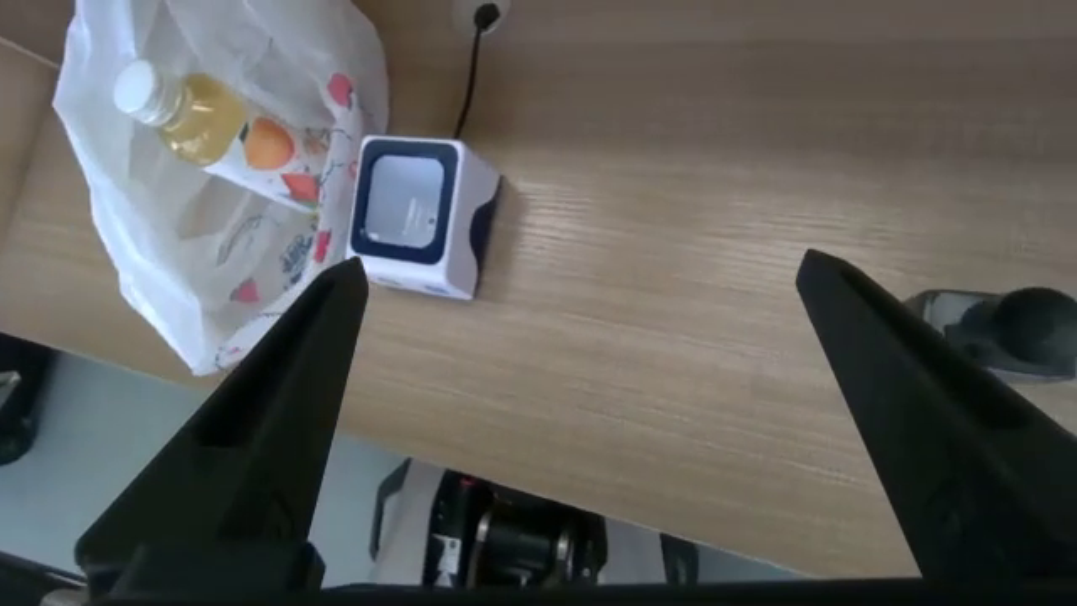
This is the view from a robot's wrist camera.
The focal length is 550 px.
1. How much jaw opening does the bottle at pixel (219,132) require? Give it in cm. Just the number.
6.0
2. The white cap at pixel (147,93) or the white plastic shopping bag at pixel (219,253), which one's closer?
white cap
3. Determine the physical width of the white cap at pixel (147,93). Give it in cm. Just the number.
4.1
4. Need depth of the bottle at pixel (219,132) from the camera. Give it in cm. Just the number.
38.7
